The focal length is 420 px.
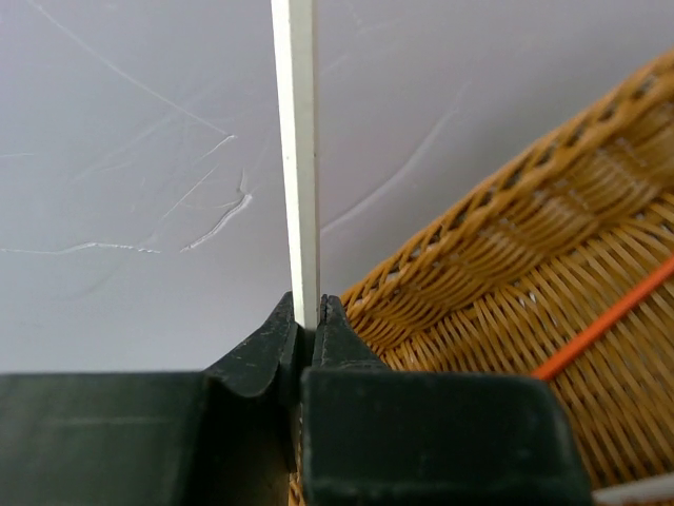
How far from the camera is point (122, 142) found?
178 mm

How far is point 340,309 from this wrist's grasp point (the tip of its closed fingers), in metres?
0.026

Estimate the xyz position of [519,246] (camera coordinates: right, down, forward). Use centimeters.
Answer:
(9.1, -0.5, 19.7)

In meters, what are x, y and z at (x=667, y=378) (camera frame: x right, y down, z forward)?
(0.131, 0.047, 0.158)

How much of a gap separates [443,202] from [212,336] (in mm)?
207

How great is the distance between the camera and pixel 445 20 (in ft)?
0.517

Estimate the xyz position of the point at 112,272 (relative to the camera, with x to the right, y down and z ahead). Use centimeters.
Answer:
(-13.0, 0.9, 24.6)

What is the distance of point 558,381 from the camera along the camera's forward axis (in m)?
0.188

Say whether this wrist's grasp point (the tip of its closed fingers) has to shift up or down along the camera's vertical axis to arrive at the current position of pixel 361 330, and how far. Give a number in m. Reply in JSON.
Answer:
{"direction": "down", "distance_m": 0.028}

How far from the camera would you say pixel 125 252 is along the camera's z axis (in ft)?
0.768

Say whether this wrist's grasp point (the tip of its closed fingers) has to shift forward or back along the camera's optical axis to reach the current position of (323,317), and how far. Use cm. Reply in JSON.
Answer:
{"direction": "back", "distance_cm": 3.4}

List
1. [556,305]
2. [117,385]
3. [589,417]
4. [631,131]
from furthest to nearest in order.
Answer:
[556,305] > [589,417] > [631,131] > [117,385]

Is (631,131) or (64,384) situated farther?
(631,131)

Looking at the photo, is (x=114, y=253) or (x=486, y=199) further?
(x=114, y=253)

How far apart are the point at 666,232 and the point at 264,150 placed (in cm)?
17.6

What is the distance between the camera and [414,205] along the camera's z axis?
236mm

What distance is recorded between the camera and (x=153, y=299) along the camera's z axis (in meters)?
0.276

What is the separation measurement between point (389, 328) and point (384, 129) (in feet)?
0.387

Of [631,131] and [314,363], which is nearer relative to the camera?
[314,363]

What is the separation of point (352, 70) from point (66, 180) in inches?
5.46

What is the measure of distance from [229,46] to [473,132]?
0.120 meters

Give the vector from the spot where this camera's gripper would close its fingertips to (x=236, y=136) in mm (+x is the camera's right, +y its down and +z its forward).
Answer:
(-36, -71, 35)

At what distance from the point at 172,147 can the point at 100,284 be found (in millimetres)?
119

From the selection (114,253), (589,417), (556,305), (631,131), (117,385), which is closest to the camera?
(117,385)

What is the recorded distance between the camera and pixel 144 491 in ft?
0.103

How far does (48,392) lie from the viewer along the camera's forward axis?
0.034 meters

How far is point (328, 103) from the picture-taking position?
178 millimetres
